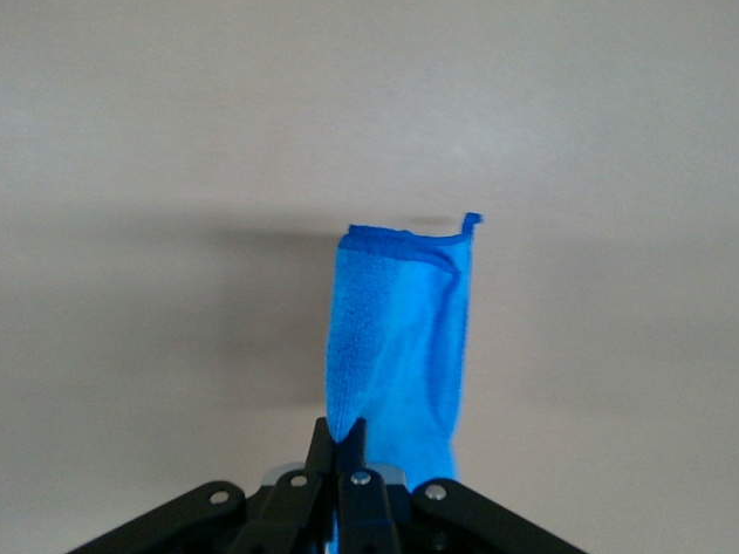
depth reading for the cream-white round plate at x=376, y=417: not in frame
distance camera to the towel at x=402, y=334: 16.0 centimeters
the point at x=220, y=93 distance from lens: 36.5 centimeters
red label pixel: not in view
